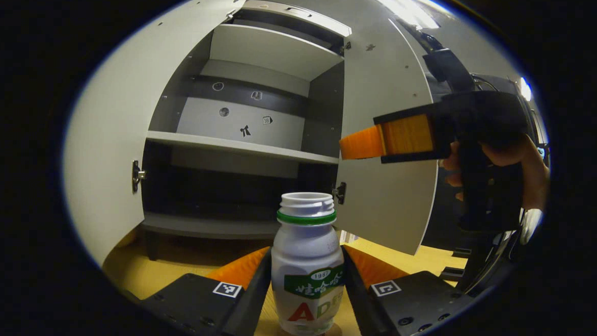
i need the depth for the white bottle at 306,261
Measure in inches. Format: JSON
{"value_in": 3.3}
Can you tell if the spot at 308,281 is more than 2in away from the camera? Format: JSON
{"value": true}
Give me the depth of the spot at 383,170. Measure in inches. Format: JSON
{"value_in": 12.0}
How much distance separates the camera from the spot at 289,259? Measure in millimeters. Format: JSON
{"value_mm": 88}
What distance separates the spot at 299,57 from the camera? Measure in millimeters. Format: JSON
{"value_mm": 517}
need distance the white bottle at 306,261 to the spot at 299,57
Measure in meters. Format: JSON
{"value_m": 0.714}
